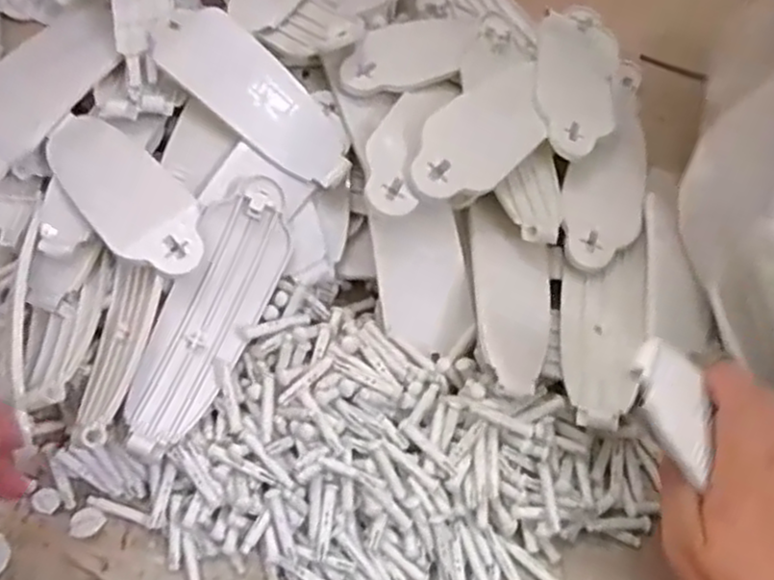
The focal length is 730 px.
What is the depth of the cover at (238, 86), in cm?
43.6
